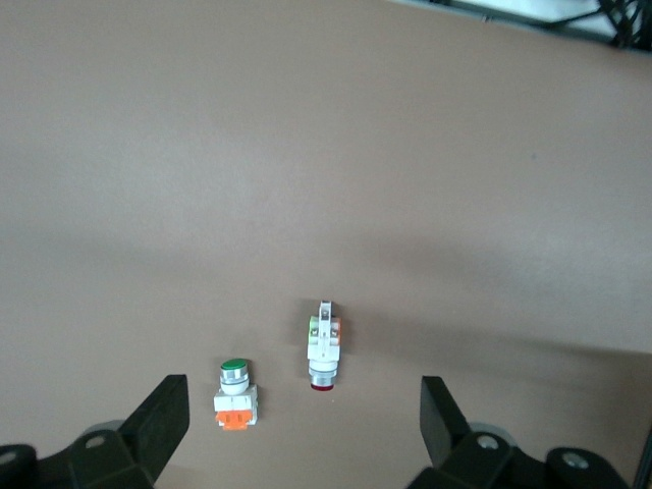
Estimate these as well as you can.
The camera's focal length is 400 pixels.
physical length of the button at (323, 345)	8.6 cm
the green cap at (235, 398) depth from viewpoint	38.7 cm
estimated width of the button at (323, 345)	3.1 cm
